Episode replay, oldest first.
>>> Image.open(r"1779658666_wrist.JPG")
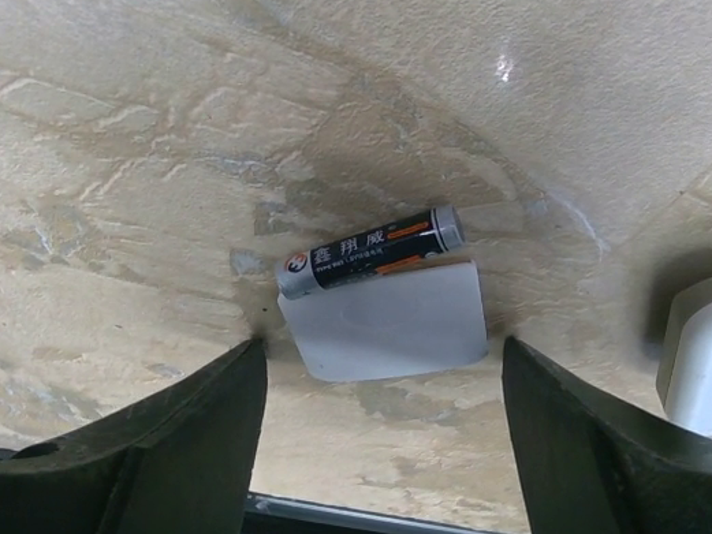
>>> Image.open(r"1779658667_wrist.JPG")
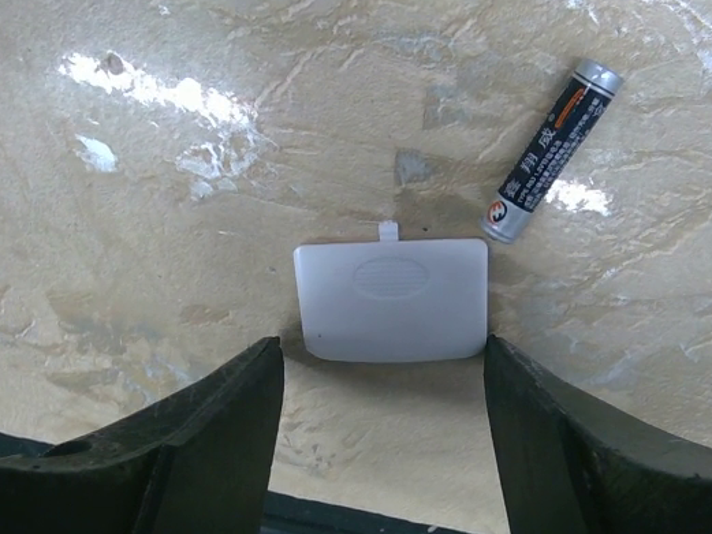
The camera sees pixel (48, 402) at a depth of 18 centimeters.
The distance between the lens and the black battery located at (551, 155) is 11 centimeters.
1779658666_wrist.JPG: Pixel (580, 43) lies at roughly 9 centimeters from the camera.
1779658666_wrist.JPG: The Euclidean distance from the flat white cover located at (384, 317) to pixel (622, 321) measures 6 centimeters.
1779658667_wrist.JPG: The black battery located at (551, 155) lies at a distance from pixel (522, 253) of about 3 centimeters.
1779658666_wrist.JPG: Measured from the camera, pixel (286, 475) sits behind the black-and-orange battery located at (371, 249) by 9 centimeters.
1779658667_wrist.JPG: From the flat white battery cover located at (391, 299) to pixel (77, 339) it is 10 centimeters.
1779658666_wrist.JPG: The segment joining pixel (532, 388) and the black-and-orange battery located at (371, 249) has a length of 4 centimeters.
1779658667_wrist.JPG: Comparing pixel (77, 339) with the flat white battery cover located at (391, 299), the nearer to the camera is the flat white battery cover located at (391, 299).
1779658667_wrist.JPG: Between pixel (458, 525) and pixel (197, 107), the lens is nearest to pixel (197, 107).
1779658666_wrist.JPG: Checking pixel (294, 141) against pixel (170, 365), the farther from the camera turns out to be pixel (170, 365).
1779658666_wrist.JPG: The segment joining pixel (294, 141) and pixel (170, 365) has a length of 9 centimeters.
